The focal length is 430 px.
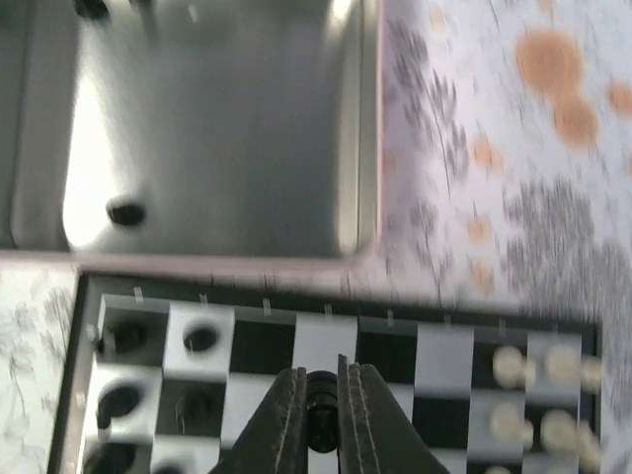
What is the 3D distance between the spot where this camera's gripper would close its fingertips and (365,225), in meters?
0.133

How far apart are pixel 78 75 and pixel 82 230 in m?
0.085

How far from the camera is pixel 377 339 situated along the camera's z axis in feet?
0.725

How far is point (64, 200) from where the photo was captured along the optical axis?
0.222 metres

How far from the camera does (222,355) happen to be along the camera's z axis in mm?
211

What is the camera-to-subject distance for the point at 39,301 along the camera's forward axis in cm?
21.9

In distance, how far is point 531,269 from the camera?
0.253m

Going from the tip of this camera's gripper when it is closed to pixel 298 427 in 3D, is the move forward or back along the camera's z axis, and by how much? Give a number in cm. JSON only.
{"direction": "back", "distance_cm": 2.4}

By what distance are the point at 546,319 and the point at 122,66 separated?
10.78 inches

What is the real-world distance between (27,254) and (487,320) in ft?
0.727

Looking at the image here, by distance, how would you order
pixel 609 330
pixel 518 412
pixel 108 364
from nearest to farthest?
1. pixel 108 364
2. pixel 518 412
3. pixel 609 330

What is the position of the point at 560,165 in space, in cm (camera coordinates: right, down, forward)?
(15.3, -4.5, 26.3)

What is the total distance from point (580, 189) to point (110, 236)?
27.8 centimetres

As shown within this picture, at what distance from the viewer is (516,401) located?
22.6 cm

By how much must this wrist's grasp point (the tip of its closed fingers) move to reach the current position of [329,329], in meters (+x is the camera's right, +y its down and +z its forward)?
(0.004, 0.013, 0.124)

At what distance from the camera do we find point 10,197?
0.212m

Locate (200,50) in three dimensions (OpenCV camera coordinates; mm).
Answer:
(-65, -105, 241)

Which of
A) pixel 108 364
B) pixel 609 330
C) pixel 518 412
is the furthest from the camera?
pixel 609 330

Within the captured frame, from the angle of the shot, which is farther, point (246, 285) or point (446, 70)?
point (446, 70)

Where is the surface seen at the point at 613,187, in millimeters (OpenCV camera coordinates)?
(189, -32, 265)

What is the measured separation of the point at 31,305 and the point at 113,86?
12.4cm

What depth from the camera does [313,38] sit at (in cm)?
25.0

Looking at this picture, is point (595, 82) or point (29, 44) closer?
point (29, 44)

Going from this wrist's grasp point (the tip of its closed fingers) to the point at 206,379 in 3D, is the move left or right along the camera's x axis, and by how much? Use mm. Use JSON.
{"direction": "left", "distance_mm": 57}

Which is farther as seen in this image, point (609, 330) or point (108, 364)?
point (609, 330)

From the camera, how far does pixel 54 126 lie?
22.6 centimetres

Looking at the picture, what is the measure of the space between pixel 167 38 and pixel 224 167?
8.1 cm
